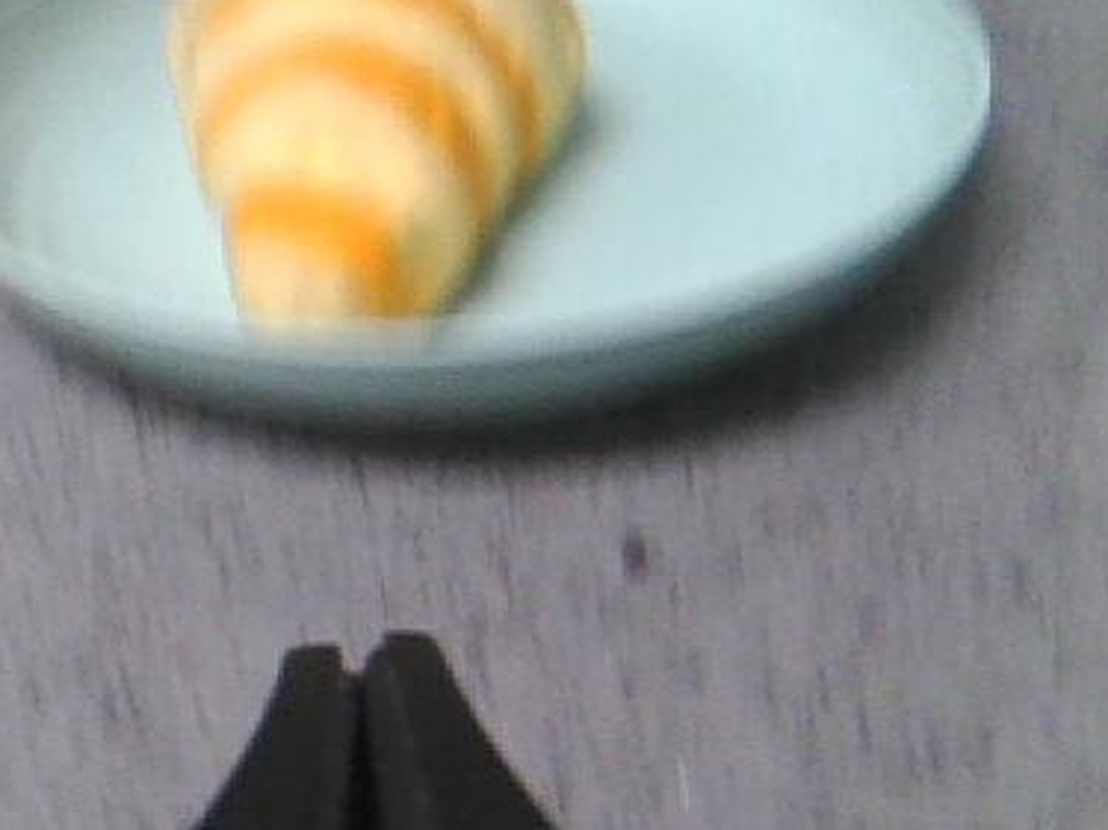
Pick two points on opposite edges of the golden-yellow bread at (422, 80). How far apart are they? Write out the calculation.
Real size ≈ 7.9 cm
Opposite edges: (184, 132), (583, 46)
Size in the image = √((583 − 184)² + (132 − 46)²) = 408 px
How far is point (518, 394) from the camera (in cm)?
21.0
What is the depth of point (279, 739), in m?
0.095
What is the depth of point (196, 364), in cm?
21.5
